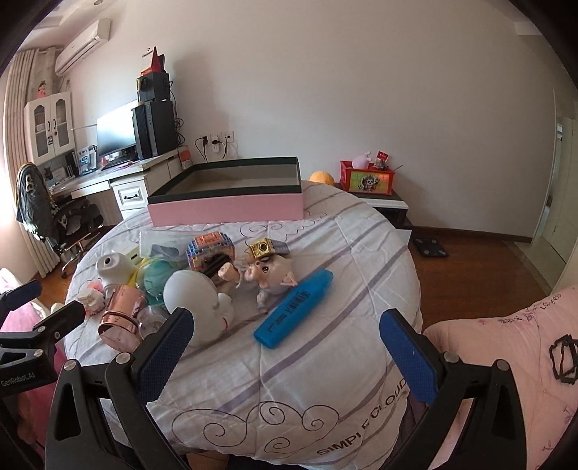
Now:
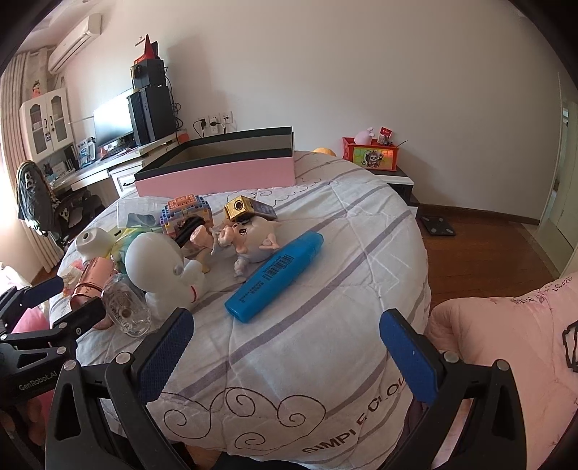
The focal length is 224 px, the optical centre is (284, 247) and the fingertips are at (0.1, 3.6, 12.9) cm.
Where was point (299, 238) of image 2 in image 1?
[312, 275]
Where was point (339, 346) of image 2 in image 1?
[349, 366]
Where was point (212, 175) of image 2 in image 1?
[225, 206]
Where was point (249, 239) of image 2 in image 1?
[271, 276]
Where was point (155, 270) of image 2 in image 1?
[195, 305]
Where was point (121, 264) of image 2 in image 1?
[148, 294]
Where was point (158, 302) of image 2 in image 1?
[194, 332]
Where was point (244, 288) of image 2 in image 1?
[270, 319]
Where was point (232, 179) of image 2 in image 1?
[243, 210]
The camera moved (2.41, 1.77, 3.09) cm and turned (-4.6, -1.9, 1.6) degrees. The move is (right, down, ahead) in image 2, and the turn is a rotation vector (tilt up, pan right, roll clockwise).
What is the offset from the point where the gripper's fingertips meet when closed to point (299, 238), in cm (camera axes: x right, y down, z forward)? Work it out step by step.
Same point in image 1: (312, 275)
Lens distortion: small
Corrected for the turn = (312, 275) rotated by (4.6, 1.9, -1.6) degrees = (320, 256)
Disparity in x = 320 − 299 = 21 px
Pixels from centre = 320 − 284 = 36 px
Depth = (focal length × move right − pixels from centre × move ahead) / disparity = (224 × 2.41 − 36 × 3.09) / 21 = (539.84 − 111.24) / 21 = 428.6 / 21 = 20.4 cm
Right of the camera = (x − centre x) × depth / focal length = (299 − 284) × 20.4 / 224 = 1.4 cm
Down from the camera = (y − centre y) × depth / focal length = (238 − 247) × 20.4 / 224 = -0.8 cm
Offset = (right, down, depth) − fingertips = (1.4, -0.8, 20.4) − (0.1, 3.6, 12.9) = (1.3, -4.4, 7.5) cm
Would closing now pinch that exact spot? no
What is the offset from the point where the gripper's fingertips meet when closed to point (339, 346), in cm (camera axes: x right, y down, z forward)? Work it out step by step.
Same point in image 1: (349, 366)
Lens distortion: too large to triangulate
Depth by eye ≈ 12.7 cm
Right of the camera ≈ 3.4 cm
Down from the camera ≈ 6.2 cm
Offset = (right, down, depth) − fingertips = (3.4, 6.2, 12.7) − (0.1, 3.6, 12.9) = (3.3, 2.6, -0.2) cm
Would closing now pinch that exact spot? no
